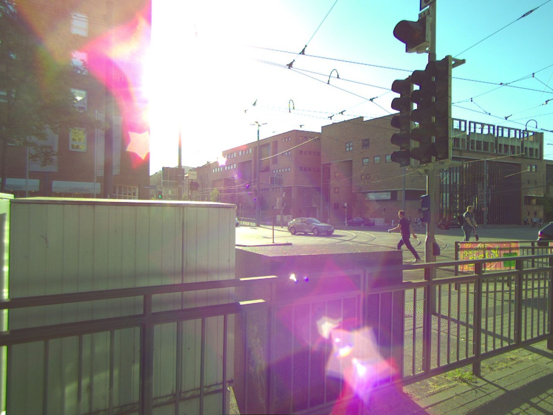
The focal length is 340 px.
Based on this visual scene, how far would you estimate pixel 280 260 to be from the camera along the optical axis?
11.2 m

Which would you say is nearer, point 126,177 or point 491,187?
point 126,177

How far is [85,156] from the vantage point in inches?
981

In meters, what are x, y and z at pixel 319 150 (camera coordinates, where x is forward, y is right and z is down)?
(78.14, 9.80, -12.34)

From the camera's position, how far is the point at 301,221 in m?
29.1

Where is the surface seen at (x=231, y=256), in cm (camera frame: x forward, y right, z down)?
(1191, -160, 164)

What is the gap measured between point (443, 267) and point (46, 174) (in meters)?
25.4

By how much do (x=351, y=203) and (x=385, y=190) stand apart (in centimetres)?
724

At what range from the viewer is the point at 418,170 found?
213 inches

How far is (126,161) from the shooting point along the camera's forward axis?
26.4 metres

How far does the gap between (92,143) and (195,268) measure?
15905mm

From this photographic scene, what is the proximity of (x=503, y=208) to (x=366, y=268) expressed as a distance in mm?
73245

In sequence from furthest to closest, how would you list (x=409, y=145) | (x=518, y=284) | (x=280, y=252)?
(x=280, y=252) → (x=518, y=284) → (x=409, y=145)

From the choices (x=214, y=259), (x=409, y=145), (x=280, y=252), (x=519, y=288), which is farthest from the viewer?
(x=280, y=252)

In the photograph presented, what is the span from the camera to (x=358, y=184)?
230 feet

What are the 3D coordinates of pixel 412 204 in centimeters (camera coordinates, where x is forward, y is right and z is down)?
(6342, 2473, -44)

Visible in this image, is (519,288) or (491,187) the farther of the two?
(491,187)

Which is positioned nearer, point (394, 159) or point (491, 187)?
point (394, 159)

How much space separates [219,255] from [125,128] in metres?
18.8

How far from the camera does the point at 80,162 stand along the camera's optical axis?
24.8 m

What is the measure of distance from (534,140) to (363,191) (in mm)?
45931

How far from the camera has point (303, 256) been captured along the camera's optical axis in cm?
1239

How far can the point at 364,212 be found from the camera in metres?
69.0
